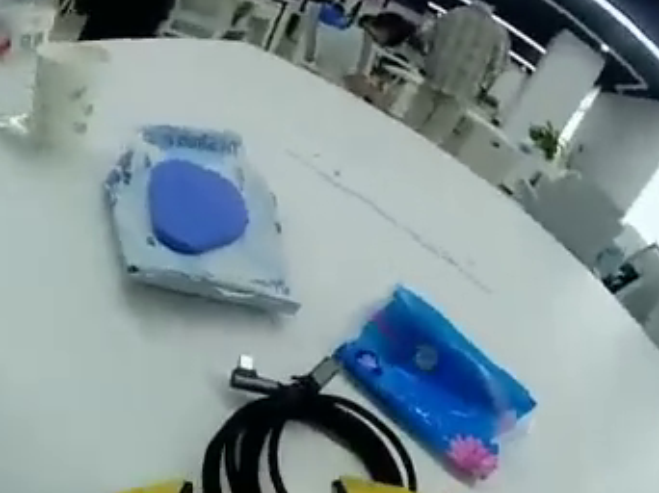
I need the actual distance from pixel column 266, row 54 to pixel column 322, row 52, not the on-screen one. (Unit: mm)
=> Roughly 1628 mm
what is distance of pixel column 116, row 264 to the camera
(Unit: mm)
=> Roughly 220 mm
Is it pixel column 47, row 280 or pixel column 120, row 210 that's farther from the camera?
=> Pixel column 120, row 210
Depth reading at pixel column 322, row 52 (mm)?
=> Roughly 2451 mm
